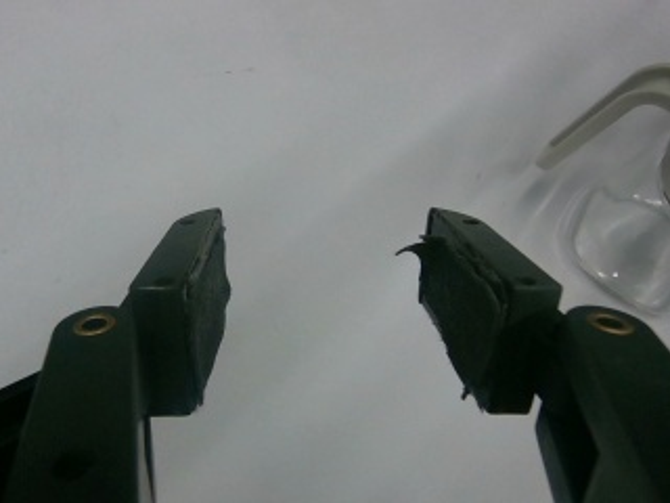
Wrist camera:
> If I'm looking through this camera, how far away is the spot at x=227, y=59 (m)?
0.278 m.
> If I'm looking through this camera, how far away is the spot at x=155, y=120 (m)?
0.251 m.
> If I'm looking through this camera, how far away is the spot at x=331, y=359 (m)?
0.219 m.
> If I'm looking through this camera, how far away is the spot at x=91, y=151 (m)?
0.235 m.
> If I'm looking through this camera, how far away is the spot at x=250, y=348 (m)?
0.213 m.
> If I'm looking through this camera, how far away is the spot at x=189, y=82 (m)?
0.266 m.
